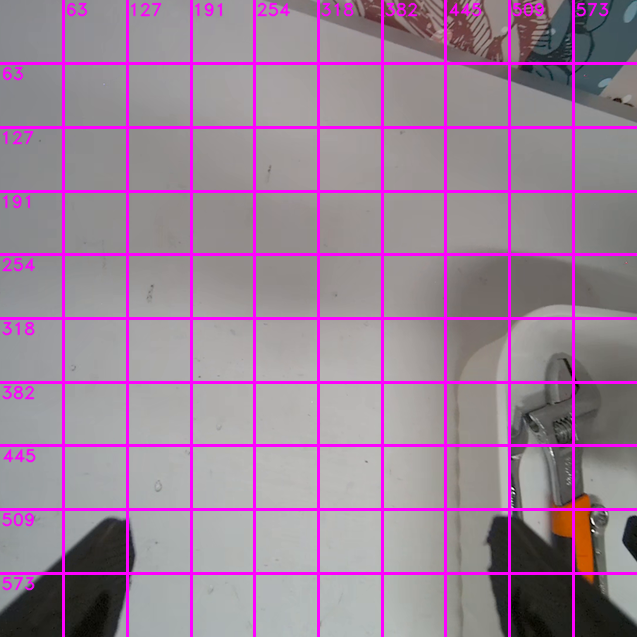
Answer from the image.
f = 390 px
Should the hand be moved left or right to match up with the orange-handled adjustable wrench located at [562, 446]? Right
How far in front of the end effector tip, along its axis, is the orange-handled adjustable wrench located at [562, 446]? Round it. Around 14 centimetres
